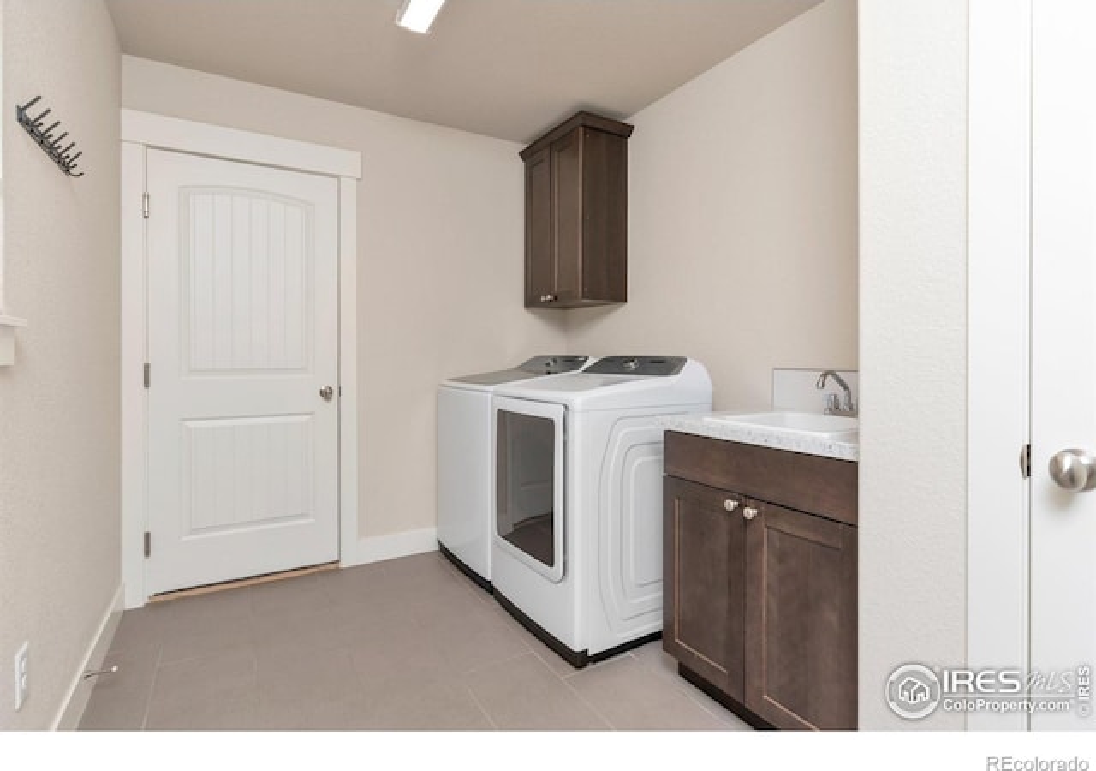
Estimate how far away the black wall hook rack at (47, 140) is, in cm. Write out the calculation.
Edges: (23, 102), (83, 176)
Physical size ≈ 23.8 cm
Apparent size = √((83 - 23)² + (176 - 102)²) = 95 px
Focal length ≈ 530 px
Depth = focal length · physical size / apparent size = 530 · 23.8 / 95 = 132.8 cm
